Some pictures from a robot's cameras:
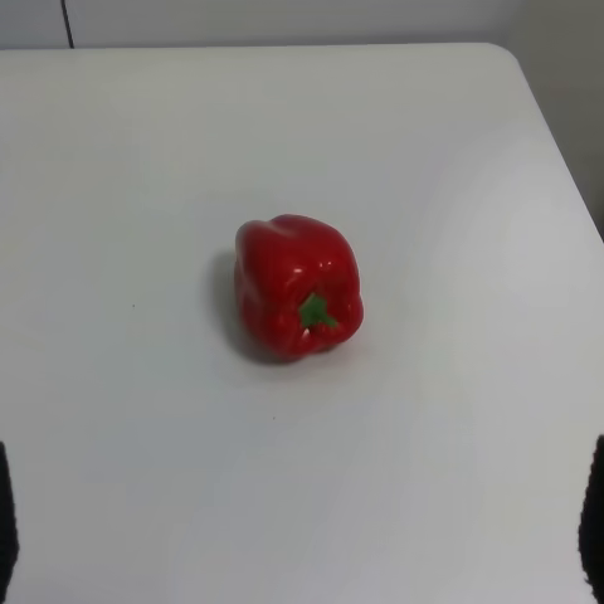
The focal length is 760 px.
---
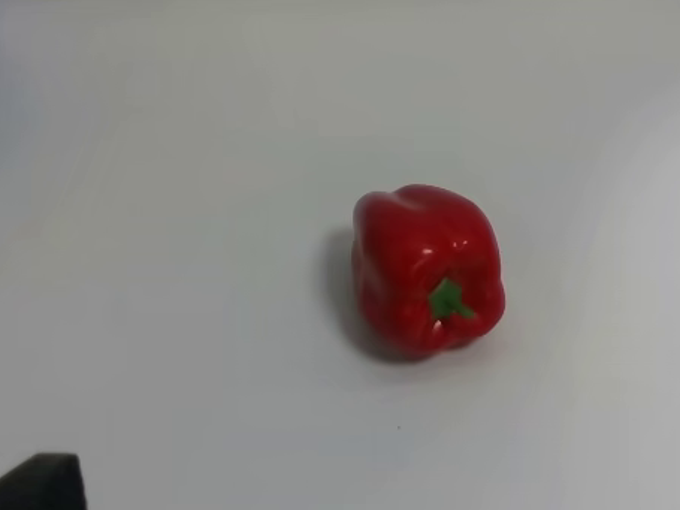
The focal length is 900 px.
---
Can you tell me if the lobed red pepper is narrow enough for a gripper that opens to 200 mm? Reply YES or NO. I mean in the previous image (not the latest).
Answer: YES.
